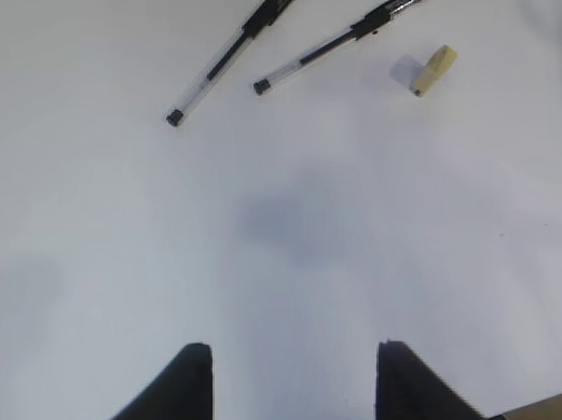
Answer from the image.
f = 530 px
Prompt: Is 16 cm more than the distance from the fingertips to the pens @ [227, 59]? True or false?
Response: false

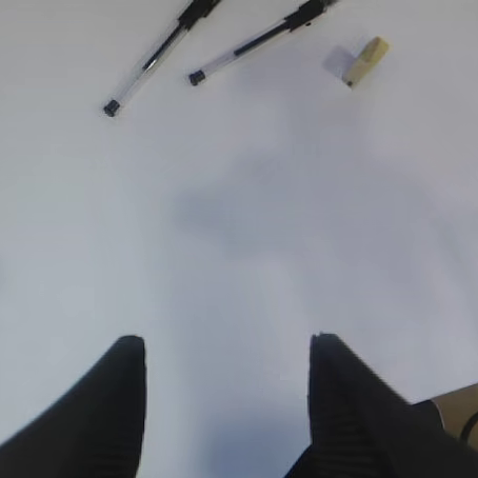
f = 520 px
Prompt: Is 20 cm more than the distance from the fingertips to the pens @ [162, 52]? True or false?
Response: false

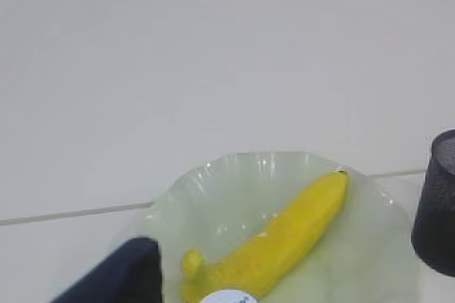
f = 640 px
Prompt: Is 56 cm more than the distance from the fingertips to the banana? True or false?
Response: true

